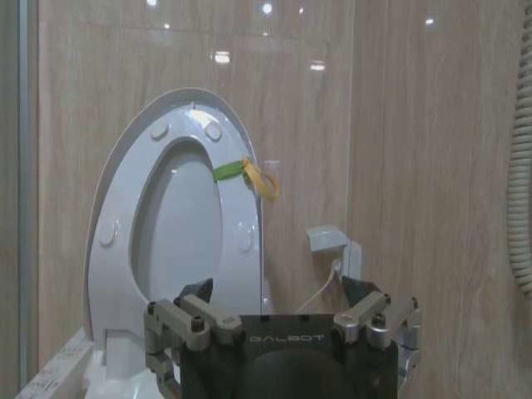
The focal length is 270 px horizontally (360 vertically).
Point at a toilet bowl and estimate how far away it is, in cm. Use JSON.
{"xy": [170, 228], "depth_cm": 64.6}
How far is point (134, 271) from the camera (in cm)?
59.0
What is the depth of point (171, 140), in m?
0.639
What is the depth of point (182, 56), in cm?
89.8
